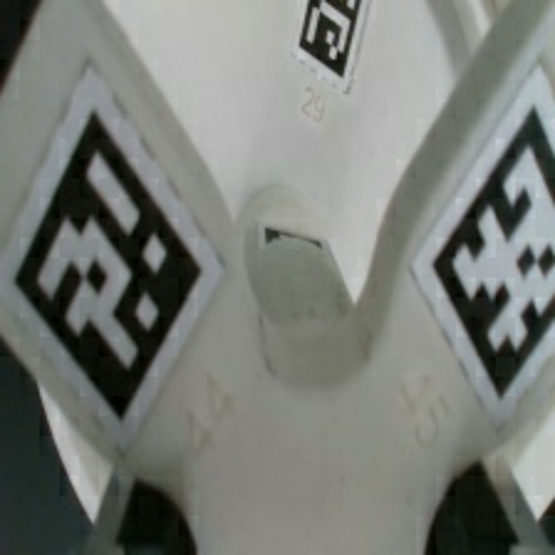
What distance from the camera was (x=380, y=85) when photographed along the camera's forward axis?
0.164 m

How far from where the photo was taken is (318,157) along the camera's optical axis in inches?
6.58

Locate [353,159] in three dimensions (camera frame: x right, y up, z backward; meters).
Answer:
(0.031, 0.027, -0.168)

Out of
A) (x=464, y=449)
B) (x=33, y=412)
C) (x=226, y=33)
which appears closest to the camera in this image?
(x=464, y=449)

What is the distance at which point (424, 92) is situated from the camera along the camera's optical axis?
0.542 ft

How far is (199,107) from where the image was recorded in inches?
6.34

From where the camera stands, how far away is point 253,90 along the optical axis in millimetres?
161

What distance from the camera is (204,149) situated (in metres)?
0.164

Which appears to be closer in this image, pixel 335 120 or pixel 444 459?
pixel 444 459

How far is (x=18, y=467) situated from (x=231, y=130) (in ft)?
0.434

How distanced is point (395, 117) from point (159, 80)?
9.8 centimetres

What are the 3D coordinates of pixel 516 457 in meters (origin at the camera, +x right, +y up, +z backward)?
(0.102, -0.045, -0.170)

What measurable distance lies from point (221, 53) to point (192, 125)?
0.020 m

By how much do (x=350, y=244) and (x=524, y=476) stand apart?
9.3 cm

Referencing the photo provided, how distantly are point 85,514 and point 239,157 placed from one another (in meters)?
0.120

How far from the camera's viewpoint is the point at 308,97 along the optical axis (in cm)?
16.3

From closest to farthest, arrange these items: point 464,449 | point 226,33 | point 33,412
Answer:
point 464,449 < point 226,33 < point 33,412

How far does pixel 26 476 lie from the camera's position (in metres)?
0.182

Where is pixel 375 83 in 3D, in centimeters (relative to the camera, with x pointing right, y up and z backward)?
(3.9, 4.5, -16.4)

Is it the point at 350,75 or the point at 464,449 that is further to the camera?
the point at 350,75

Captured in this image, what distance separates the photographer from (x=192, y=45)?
0.157 metres

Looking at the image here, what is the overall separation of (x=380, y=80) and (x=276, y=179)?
49 millimetres
